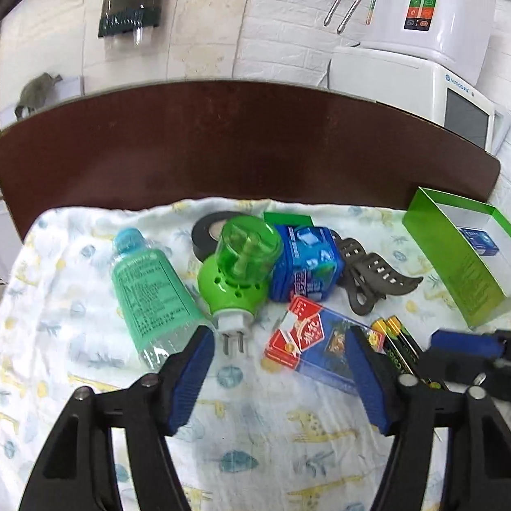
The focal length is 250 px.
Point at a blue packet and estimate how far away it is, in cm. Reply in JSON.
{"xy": [308, 269], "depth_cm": 19.4}
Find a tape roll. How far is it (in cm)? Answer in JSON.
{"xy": [206, 233], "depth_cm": 25.1}
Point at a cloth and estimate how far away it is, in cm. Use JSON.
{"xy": [251, 464], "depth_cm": 12.9}
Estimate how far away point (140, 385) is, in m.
0.07
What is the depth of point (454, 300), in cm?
26.9
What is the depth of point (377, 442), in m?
0.15
